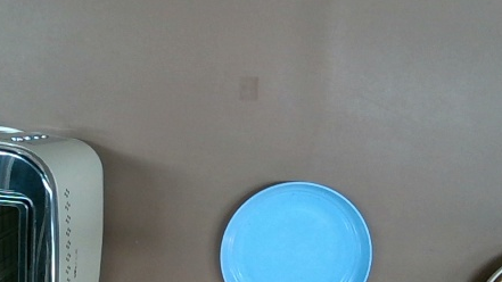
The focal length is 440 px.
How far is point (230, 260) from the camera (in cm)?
58.7
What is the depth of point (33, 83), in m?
0.56
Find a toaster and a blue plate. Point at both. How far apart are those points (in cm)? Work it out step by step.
Toaster: at (24, 193), depth: about 39.8 cm
Blue plate: at (297, 245), depth: about 59.2 cm
Offset across the image: about 28.8 cm
Depth offset = 59.2 - 39.8 = 19.4 cm
Straight-line distance = sqrt(offset across the image^2 + depth offset^2) = sqrt(28.8^2 + 19.4^2) = 34.7 cm
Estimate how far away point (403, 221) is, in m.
0.59
